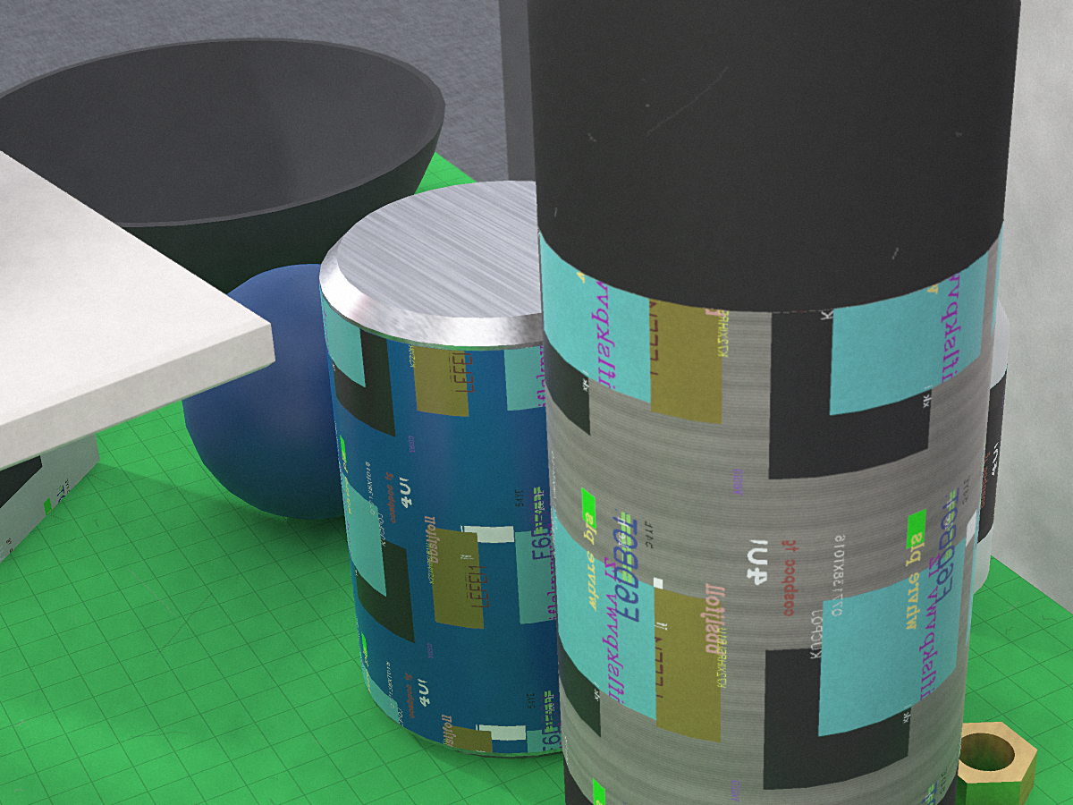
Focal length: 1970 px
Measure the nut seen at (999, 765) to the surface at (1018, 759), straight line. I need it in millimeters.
11 mm
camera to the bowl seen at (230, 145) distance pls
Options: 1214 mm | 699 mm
699 mm
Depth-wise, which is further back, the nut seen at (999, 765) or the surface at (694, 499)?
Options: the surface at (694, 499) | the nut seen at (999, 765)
the nut seen at (999, 765)
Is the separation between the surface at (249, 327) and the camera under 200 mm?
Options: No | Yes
No
